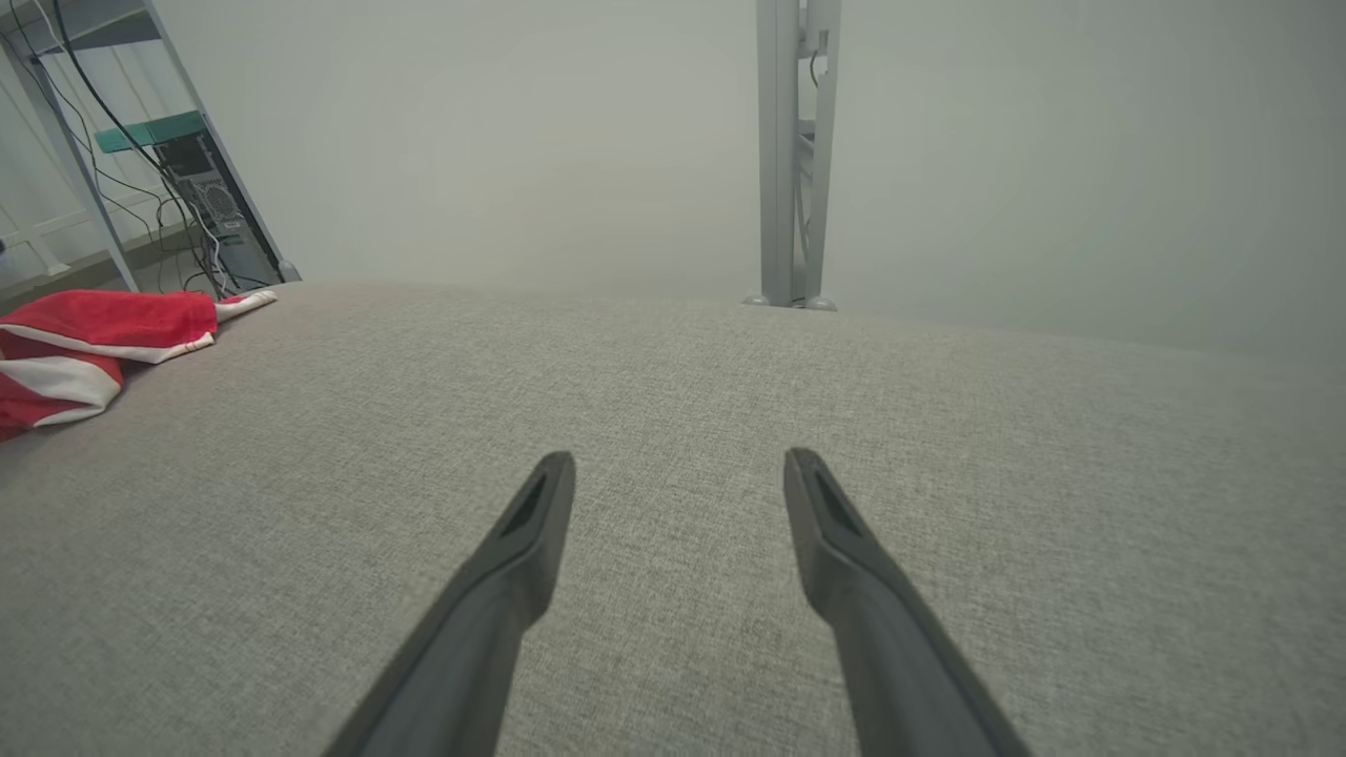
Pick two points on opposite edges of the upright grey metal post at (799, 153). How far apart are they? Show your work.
Physical size ≈ 7.3 cm
Edge pixels: (759, 153), (831, 154)
Size in the image = √((831 − 759)² + (154 − 153)²) = 72 px
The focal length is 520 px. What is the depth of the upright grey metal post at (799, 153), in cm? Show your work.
Distance = focal length × physical size / size in the image = 520 × 7.3 / 72 = 52.7 cm
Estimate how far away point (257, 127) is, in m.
0.846
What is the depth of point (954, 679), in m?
0.059
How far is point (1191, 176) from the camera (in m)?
0.406
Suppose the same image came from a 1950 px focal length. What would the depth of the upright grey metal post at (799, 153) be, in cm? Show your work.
Distance = focal length × physical size / size in the image = 1950 × 7.3 / 72 = 197.7 cm
